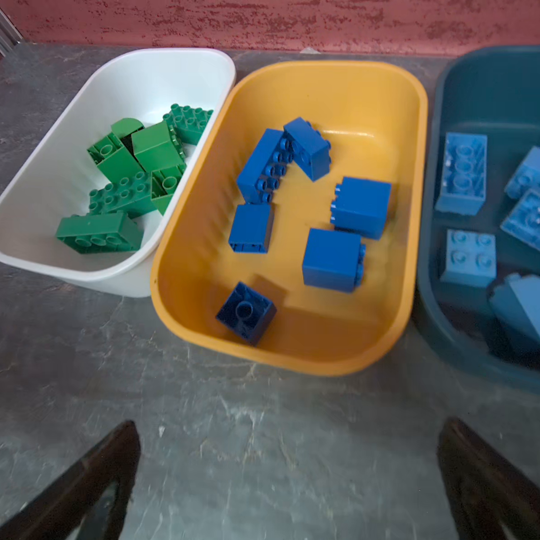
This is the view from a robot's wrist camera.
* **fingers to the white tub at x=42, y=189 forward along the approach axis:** 22 centimeters.
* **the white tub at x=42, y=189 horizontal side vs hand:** Left.
